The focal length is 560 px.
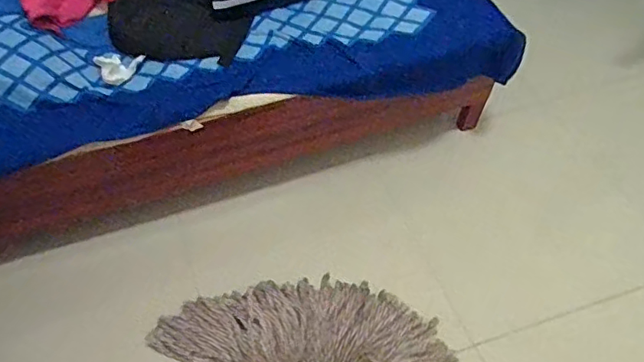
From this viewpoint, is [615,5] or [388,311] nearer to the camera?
[388,311]

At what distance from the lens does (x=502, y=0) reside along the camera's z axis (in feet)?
7.766

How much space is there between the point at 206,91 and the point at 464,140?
952 mm

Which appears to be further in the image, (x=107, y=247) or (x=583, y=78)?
(x=583, y=78)

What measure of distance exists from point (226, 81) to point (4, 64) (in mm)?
580

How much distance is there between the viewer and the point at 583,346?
1690 mm

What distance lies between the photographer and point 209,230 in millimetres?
1751

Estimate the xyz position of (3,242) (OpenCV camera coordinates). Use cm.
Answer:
(-92.3, 18.3, 152.3)

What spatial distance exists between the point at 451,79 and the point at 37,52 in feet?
3.758

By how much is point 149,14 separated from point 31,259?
2.663 ft

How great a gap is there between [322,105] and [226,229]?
0.514 meters

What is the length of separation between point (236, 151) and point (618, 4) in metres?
1.659

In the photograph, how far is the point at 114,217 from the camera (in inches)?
63.96

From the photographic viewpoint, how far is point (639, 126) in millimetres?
2107

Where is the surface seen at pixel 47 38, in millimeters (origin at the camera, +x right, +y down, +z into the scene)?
(-750, -387, 1411)

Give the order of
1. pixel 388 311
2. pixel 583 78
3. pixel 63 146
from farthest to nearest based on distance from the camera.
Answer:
pixel 583 78
pixel 388 311
pixel 63 146

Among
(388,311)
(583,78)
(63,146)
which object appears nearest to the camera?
(63,146)

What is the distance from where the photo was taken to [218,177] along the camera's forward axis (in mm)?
1624

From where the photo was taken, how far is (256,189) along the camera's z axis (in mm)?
1720

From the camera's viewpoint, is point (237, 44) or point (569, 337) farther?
point (569, 337)

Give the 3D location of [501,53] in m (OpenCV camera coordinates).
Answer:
(0.490, -0.358, 1.623)

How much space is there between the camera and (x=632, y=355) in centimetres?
167.7

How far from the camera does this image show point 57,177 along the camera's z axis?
4.697 feet
